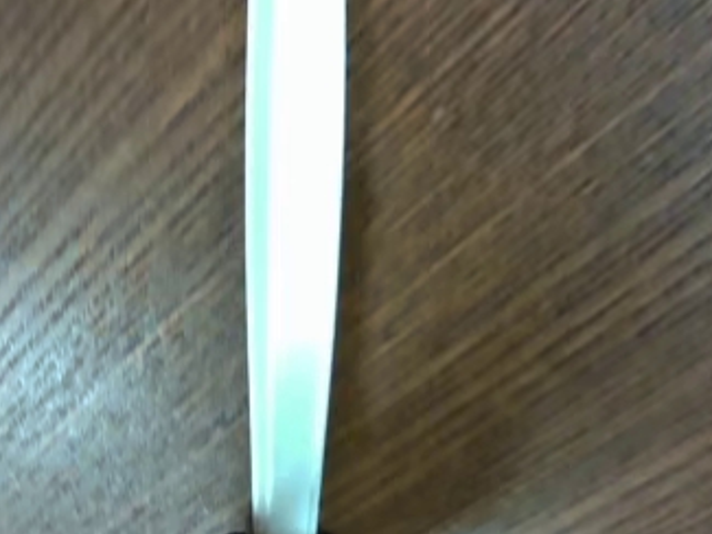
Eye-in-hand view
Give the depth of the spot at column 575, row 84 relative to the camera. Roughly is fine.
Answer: The spot at column 575, row 84 sits about 3 in away.
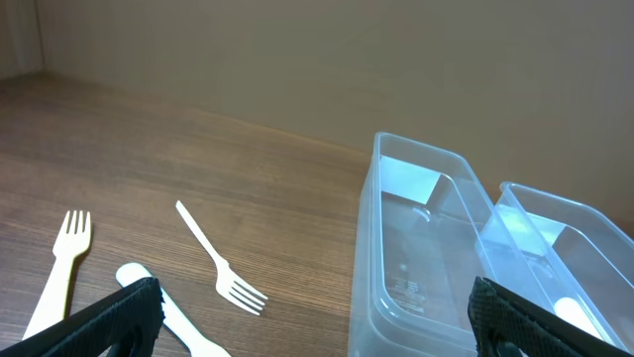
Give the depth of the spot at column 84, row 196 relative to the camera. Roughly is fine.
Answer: The spot at column 84, row 196 sits about 14 in away.
